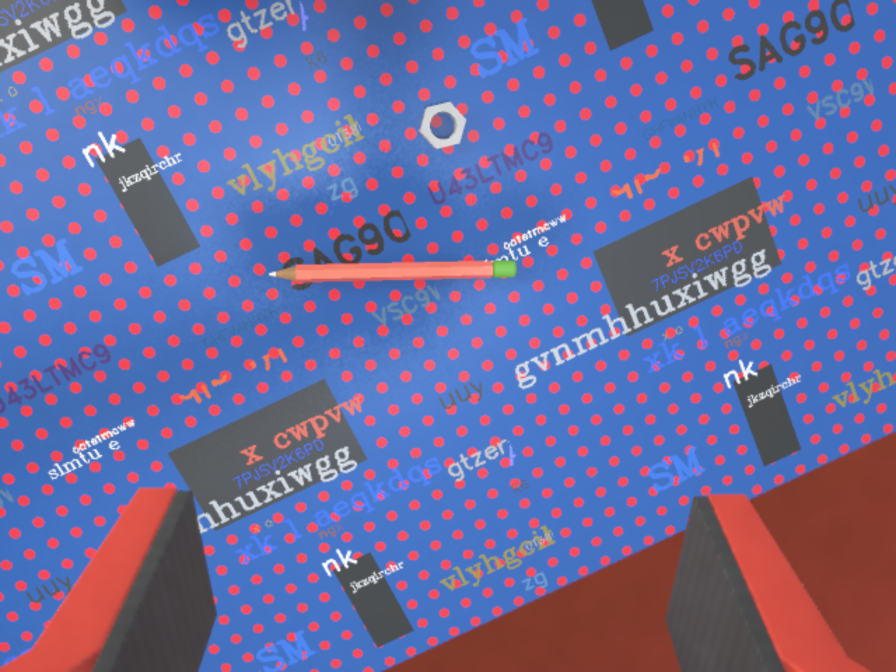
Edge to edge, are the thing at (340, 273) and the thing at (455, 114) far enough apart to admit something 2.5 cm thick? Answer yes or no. Yes.
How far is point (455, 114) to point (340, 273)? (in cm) 7.8 cm.
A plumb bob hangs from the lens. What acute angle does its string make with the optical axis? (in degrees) 15°.
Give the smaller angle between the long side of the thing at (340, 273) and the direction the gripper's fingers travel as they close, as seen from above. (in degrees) 1°.
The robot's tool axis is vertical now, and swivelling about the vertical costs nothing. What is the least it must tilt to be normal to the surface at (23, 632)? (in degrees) 0°.
